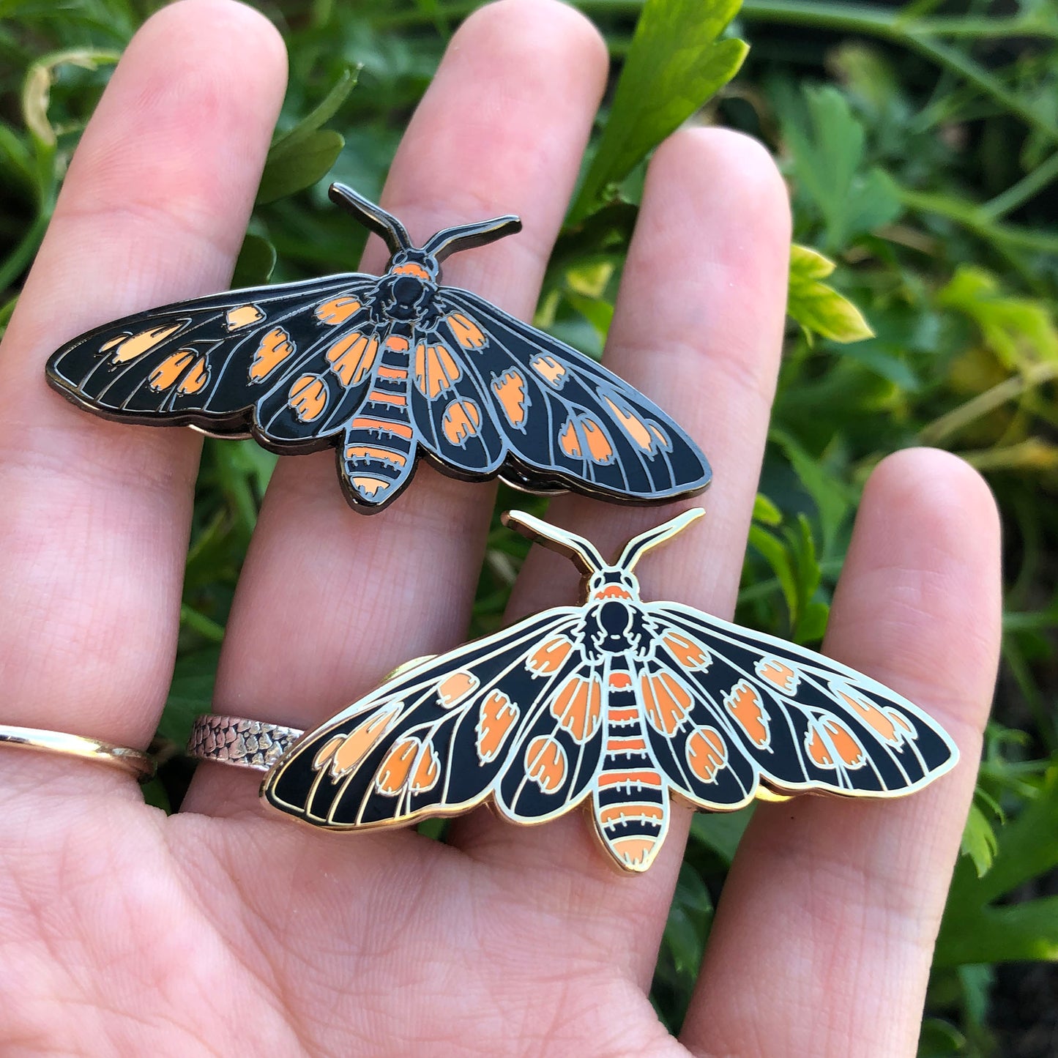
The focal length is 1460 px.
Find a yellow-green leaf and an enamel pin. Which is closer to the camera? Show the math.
Yellow-green leaf: at (821, 299), depth ≈ 15.0 cm
Enamel pin: at (592, 720), depth ≈ 12.7 cm
Compare the depths: 12.7 < 15.0
Answer: enamel pin
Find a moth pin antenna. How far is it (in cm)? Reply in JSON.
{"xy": [556, 539], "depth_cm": 13.1}
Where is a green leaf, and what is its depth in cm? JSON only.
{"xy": [838, 166], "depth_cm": 16.3}
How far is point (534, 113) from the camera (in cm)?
14.8
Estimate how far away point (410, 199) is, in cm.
14.8
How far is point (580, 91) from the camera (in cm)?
15.1
